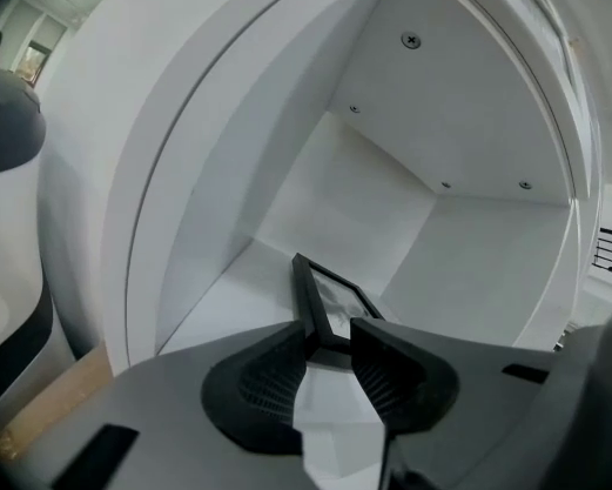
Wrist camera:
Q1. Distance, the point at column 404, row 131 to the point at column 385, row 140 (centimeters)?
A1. about 4.9 cm

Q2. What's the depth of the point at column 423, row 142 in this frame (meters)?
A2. about 0.170 m

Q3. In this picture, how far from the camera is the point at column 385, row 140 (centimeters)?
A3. about 21.9 cm

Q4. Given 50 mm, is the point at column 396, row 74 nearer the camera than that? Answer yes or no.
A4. no

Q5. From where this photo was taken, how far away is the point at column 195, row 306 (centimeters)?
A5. about 9.5 cm

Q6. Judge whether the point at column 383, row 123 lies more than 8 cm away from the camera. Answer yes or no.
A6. yes

